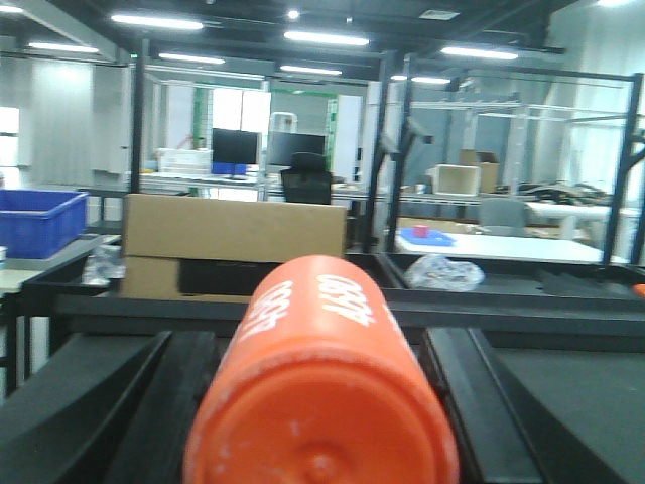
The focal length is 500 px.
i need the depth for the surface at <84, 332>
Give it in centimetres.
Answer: 99.0 cm
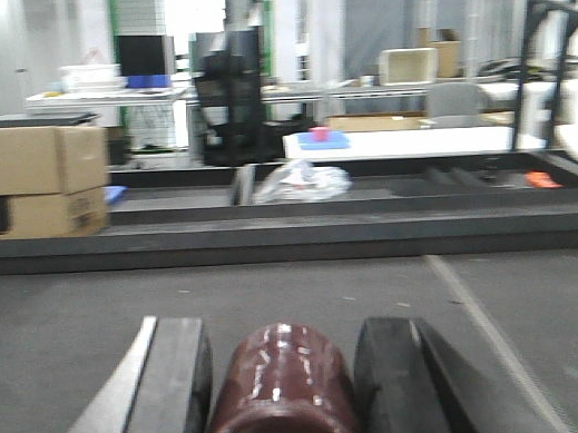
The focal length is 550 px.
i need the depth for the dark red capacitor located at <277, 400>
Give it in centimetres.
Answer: 9.0 cm
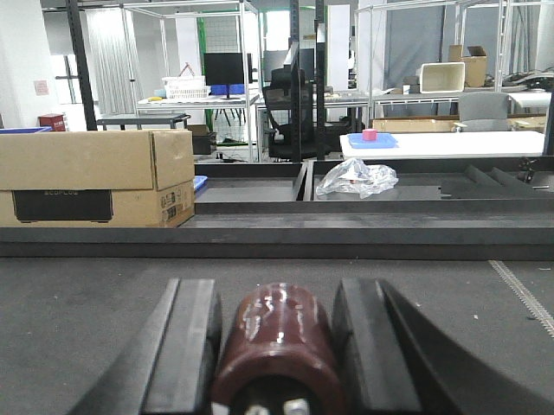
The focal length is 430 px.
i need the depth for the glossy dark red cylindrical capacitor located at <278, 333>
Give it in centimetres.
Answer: 9.2 cm
